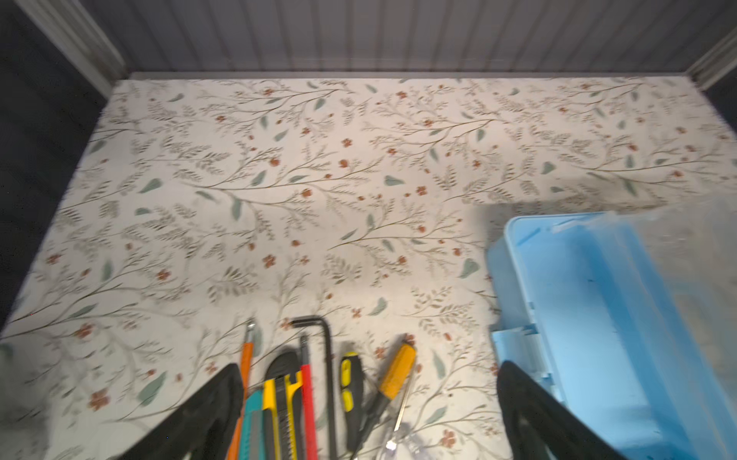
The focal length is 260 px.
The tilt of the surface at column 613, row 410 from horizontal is 2 degrees.
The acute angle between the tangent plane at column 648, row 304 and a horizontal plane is 87 degrees.
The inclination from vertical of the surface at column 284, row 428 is 77 degrees.
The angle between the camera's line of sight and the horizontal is 65 degrees.
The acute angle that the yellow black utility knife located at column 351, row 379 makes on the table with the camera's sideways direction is 89 degrees.
